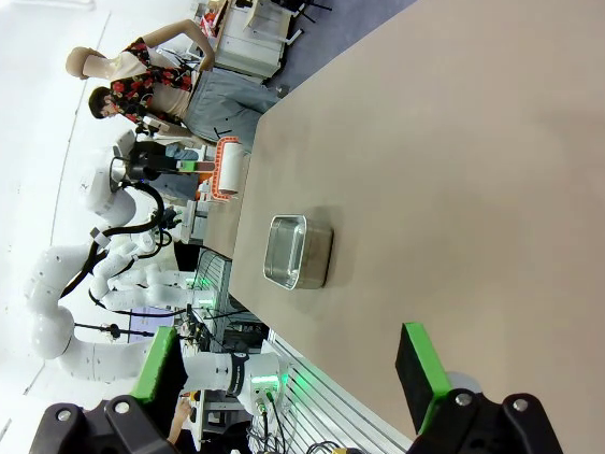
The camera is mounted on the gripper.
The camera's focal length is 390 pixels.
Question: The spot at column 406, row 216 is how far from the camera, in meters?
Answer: The spot at column 406, row 216 sits about 0.480 m away.

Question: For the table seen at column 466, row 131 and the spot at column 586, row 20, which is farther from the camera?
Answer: I think the table seen at column 466, row 131.

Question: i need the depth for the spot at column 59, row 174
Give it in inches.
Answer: The camera is 157.8 in from the spot at column 59, row 174.

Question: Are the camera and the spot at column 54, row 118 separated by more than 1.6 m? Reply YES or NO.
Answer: YES

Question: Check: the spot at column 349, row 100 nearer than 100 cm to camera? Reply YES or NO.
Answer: YES

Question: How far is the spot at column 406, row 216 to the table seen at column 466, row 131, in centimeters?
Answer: Close to 13.3 cm.

